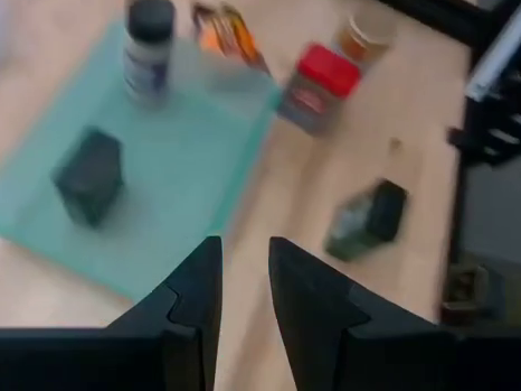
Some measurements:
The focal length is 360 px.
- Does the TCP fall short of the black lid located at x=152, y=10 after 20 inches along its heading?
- No
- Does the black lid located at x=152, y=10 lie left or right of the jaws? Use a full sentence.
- Measured against the claw, the black lid located at x=152, y=10 lies left.
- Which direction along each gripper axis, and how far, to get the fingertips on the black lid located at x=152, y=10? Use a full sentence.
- In gripper coordinates, the offset from the fingertips to the black lid located at x=152, y=10 is 2.4 inches to the left, 3.8 inches up and 9.9 inches forward.
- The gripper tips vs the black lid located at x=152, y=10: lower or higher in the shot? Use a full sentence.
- In the shot, the gripper tips appear lower than the black lid located at x=152, y=10.
